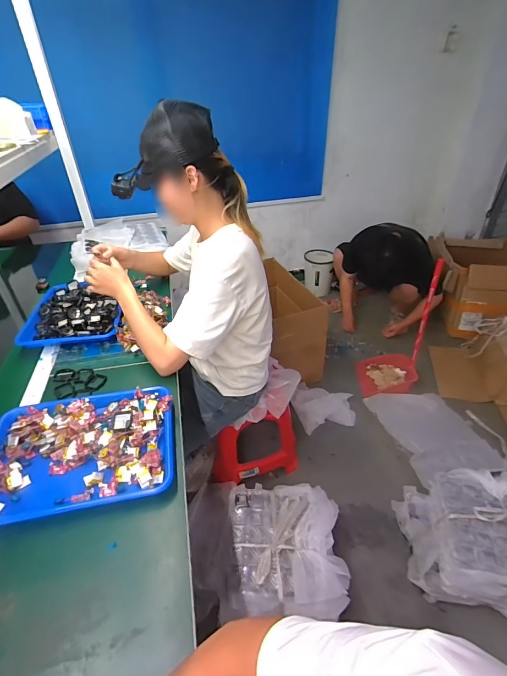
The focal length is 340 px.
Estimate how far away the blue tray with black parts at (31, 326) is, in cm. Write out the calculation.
Edges: (20, 330), (120, 321)
True size ≈ 29.4 cm
Apparent size = √((120 − 20)² + (330 − 321)²) = 100 px
Distance = focal length × true size ÷ apparent size = 340 × 29.4 ÷ 100 = 100.0 cm
